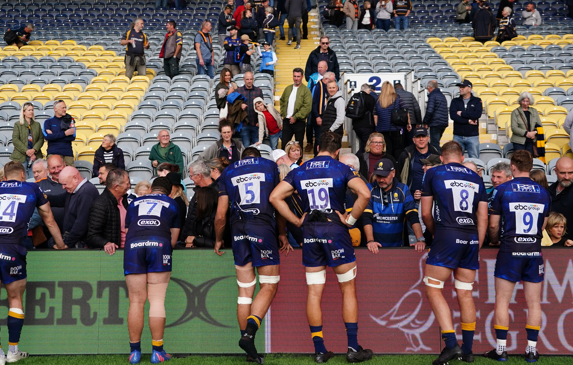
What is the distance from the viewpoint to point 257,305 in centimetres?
551

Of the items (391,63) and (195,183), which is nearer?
(195,183)

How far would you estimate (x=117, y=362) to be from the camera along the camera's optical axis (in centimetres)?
559

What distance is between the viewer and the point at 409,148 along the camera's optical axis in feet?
26.5

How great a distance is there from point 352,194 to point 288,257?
1081mm

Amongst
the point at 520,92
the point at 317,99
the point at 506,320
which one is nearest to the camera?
the point at 506,320

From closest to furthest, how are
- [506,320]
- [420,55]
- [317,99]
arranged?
[506,320] < [317,99] < [420,55]

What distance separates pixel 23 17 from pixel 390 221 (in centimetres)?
1811

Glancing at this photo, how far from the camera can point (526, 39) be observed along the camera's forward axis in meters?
17.1

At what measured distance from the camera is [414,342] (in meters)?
5.80

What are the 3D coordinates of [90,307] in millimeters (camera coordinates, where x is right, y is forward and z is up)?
(-1747, 5866, -1116)

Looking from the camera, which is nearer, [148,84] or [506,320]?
[506,320]

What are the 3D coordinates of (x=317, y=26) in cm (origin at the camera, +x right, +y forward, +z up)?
(94, 1976, 473)

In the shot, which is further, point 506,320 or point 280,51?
point 280,51

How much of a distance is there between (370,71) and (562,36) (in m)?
6.88

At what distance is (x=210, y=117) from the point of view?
11.3 metres

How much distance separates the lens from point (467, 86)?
9.92 meters

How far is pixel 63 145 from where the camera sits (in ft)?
31.2

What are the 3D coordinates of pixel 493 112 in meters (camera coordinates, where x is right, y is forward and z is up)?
(3.74, 11.95, 1.26)

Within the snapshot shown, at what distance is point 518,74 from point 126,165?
8548 millimetres

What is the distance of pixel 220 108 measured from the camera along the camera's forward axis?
10295 mm

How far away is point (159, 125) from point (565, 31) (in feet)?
41.2

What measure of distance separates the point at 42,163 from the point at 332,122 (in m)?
4.38
